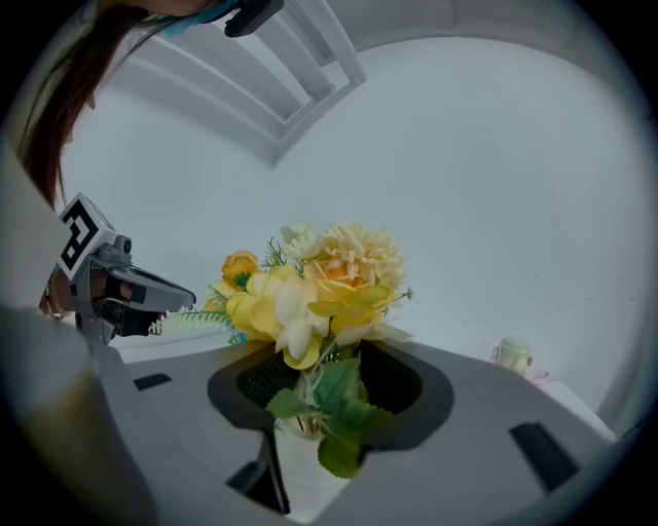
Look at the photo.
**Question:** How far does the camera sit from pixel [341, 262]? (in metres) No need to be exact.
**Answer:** 0.09 metres.

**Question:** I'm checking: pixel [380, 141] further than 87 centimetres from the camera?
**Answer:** No.

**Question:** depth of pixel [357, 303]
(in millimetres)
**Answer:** 79 millimetres.

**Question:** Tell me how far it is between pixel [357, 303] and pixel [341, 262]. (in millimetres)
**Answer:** 25 millimetres.

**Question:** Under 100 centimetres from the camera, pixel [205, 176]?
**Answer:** Yes.

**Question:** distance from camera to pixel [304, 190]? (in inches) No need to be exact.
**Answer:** 24 inches.

